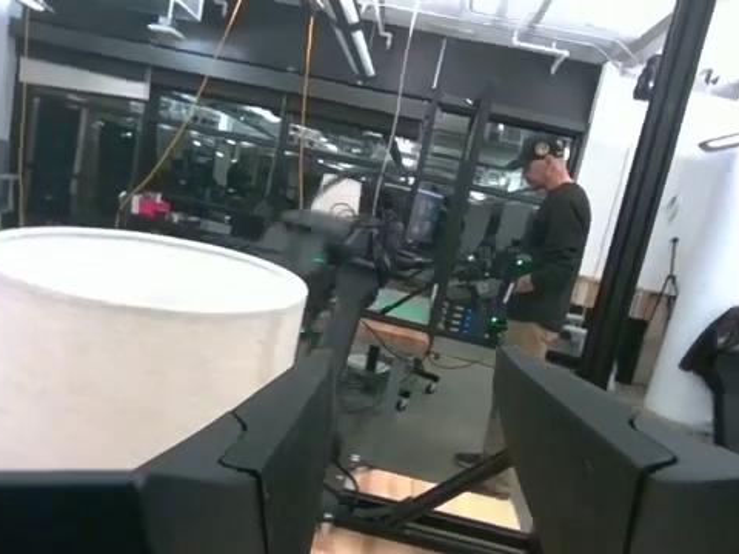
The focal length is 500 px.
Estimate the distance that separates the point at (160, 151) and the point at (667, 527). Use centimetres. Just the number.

506.8

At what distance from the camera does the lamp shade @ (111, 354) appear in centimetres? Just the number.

19.6

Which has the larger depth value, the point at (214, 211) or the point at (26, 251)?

point at (214, 211)

